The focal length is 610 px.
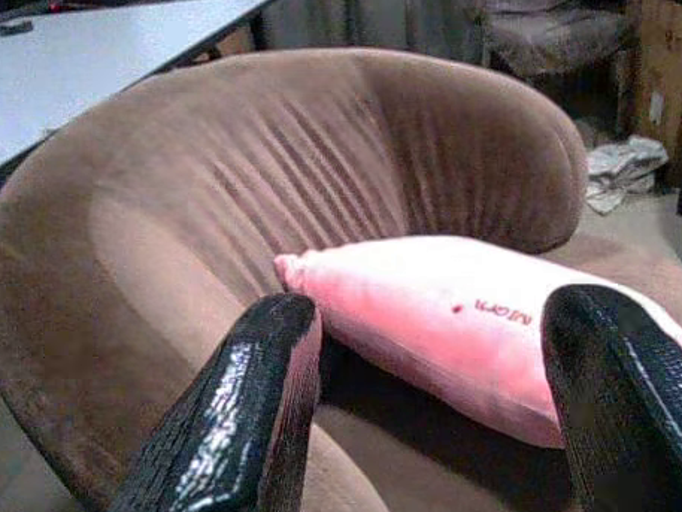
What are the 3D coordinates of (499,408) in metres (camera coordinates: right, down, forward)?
(0.131, 0.126, 0.500)

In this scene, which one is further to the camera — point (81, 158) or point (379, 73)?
point (379, 73)

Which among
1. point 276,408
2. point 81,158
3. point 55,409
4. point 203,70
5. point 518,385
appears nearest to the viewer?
point 276,408

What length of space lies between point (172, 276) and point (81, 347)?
102mm

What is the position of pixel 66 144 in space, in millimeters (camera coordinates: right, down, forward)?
(-258, -105, 595)

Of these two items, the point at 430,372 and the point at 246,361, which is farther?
the point at 430,372

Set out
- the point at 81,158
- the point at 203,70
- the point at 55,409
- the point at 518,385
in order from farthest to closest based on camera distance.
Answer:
the point at 203,70
the point at 81,158
the point at 518,385
the point at 55,409

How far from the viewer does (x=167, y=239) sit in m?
0.548

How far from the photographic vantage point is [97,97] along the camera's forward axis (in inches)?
29.82

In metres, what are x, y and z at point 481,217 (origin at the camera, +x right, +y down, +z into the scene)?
(0.207, -0.057, 0.898)

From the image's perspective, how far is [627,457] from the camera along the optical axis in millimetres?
71

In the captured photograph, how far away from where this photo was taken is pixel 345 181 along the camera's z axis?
80.1 cm

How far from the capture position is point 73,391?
1.288 ft

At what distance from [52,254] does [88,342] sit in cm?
9.8

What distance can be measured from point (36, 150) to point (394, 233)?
0.443 metres

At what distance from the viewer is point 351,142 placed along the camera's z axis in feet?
2.687

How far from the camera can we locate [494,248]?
679 millimetres

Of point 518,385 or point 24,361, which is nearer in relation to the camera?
point 24,361

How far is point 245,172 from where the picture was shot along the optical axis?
0.690 meters

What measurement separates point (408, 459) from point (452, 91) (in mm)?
511

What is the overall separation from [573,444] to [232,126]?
0.658 m

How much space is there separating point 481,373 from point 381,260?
0.180 m

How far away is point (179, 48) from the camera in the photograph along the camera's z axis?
3.115ft
